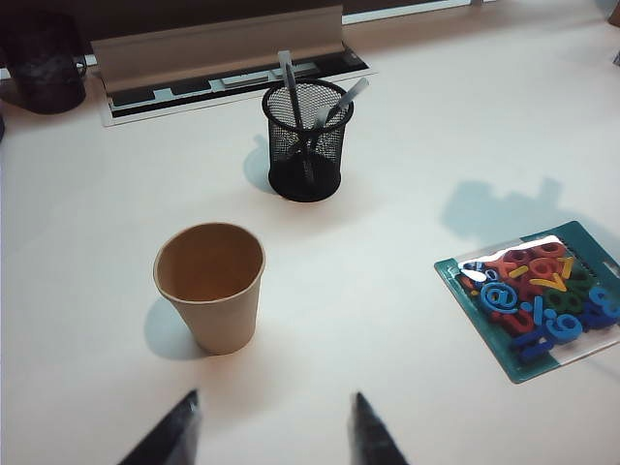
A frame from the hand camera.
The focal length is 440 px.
Follow the gripper's pointing line: does it get within 4 centimeters of the pen container at (304, 154)?
Answer: no
Is the beige paper cup at (207, 270) leftward or rightward of the gripper? Reply in plain English.
Answer: Left, that's it.
tcp to the pen container at (304, 154) along the approach axis, how far
Reply in plain English.
Answer: Estimated 35.1 centimeters.
